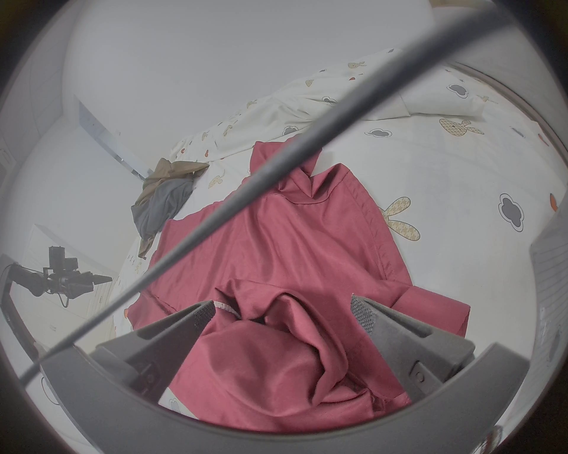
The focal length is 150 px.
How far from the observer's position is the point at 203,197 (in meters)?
0.435

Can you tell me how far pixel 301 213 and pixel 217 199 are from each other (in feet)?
0.898

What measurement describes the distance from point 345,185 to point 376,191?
43 mm

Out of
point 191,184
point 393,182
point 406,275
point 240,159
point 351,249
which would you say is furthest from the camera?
point 191,184

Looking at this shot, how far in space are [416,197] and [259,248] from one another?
0.650 ft

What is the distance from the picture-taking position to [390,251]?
11.9cm

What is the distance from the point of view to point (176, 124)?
0.951 meters

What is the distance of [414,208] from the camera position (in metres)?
0.135

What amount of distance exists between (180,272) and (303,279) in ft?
0.896

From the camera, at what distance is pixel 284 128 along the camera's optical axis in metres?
0.387

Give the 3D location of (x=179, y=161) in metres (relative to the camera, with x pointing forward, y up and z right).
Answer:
(0.562, 0.289, -0.459)

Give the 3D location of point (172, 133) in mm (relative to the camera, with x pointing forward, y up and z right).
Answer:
(1043, 832, -985)

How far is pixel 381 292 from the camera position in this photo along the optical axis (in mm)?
100

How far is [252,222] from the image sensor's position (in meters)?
0.213

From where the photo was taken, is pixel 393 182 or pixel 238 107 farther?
pixel 238 107

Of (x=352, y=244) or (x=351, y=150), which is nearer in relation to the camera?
(x=352, y=244)

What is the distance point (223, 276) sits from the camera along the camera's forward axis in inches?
8.14

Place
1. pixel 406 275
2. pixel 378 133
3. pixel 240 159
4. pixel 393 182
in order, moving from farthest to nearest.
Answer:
pixel 240 159, pixel 378 133, pixel 393 182, pixel 406 275

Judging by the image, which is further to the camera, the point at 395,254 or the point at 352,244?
the point at 352,244

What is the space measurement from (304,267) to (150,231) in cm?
66.1

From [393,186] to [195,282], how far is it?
33.1cm

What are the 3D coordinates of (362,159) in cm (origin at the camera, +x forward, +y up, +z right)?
(20.7, 10.5, 12.1)

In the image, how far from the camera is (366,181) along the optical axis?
7.23 inches
